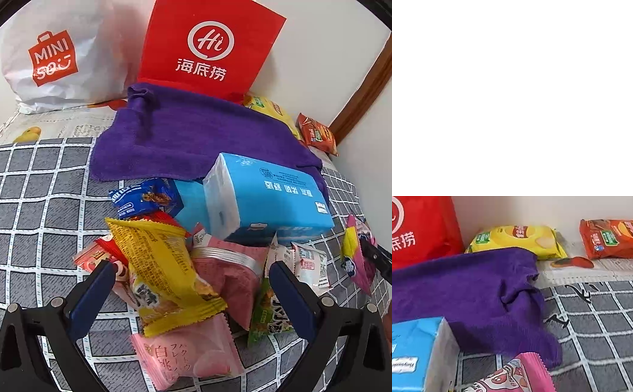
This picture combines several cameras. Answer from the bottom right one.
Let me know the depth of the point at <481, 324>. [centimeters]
Roughly 22.0 centimeters from the viewpoint.
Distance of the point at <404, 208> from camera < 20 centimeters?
no
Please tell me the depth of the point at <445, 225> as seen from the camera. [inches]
Approximately 14.7 inches.
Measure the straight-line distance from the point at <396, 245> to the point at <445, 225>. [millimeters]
Somewhere around 105 millimeters.
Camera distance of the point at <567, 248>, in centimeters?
46.8 centimeters from the camera.
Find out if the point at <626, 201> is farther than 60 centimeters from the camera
no
